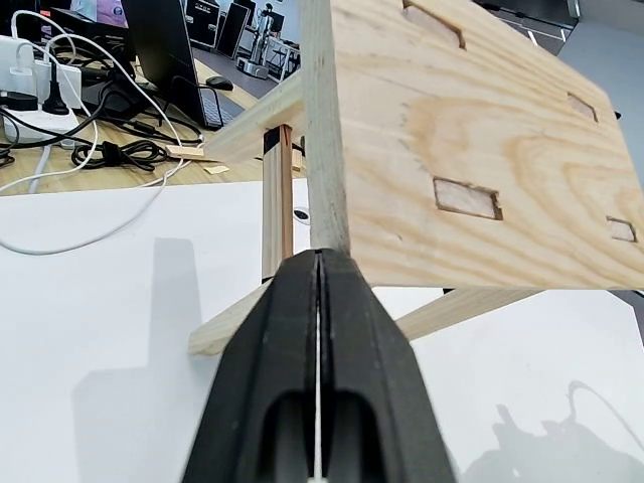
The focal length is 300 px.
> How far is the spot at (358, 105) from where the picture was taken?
Roughly 11.0 centimetres
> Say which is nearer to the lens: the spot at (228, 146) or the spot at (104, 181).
The spot at (228, 146)
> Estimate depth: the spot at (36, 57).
Roughly 46.0 centimetres
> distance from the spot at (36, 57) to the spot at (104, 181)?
Roughly 24.6 centimetres
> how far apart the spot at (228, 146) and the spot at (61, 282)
Roughly 21.0 centimetres
